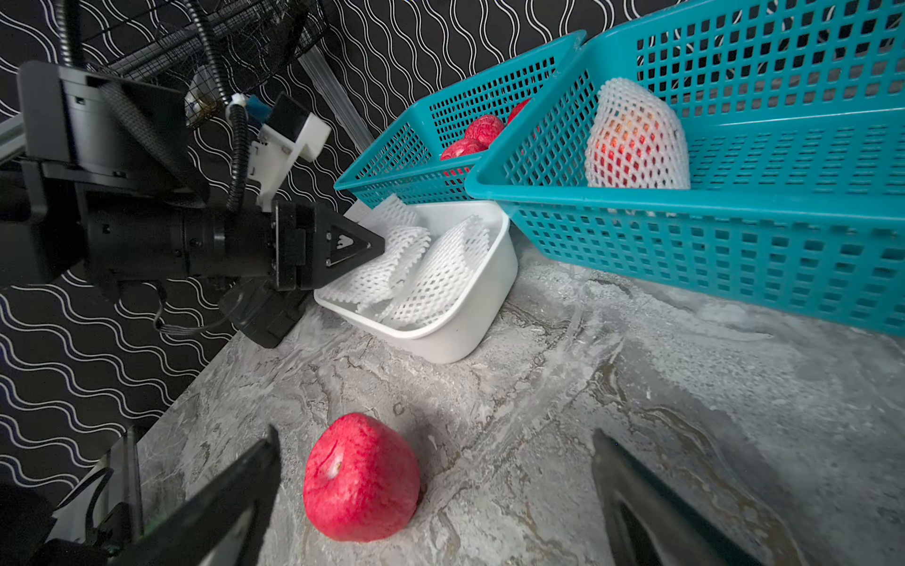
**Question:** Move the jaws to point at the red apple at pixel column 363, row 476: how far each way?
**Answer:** 4.8 centimetres to the left / 10.1 centimetres down.

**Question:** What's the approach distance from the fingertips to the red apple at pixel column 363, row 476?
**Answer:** 6.0 centimetres.

